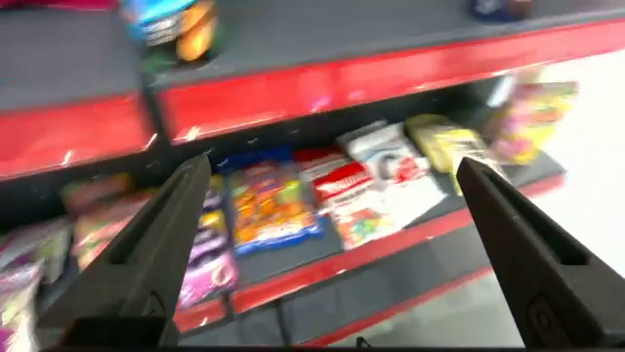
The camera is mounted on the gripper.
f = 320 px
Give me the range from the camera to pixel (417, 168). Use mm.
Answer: 705 mm, roughly.
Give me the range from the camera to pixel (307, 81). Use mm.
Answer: 245 mm, roughly.
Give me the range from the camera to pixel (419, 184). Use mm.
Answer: 686 mm, roughly.
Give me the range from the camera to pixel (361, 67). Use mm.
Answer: 257 mm, roughly.
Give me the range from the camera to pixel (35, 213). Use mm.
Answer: 626 mm, roughly.
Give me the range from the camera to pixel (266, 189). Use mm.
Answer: 635 mm, roughly.
